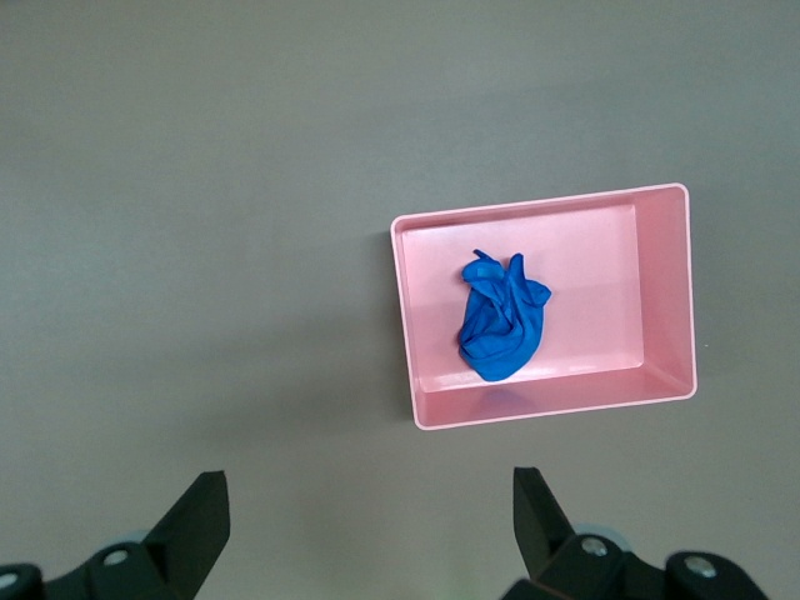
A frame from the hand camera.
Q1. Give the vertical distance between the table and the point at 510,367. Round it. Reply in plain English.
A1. Relative to the table, the height of the point at 510,367 is 2 centimeters.

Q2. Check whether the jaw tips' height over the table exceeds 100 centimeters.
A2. no

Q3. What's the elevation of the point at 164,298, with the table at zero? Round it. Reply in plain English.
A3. Measured up from the table, the point at 164,298 is at 0 centimeters.

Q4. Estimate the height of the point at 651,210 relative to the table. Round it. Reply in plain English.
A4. Relative to the table, the height of the point at 651,210 is 3 centimeters.

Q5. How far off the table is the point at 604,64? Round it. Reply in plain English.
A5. Relative to the table, the height of the point at 604,64 is 0 centimeters.

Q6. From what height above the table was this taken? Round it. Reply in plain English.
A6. The camera is 62 centimeters above the table.

